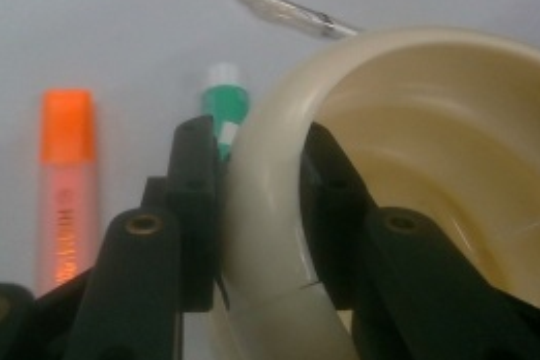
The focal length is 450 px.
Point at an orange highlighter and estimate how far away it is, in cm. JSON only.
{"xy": [67, 178], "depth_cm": 19.7}
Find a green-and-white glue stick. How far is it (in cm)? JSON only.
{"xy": [222, 104], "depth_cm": 22.1}
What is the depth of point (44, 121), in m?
0.211
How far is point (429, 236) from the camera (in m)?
0.067
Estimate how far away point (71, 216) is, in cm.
18.9
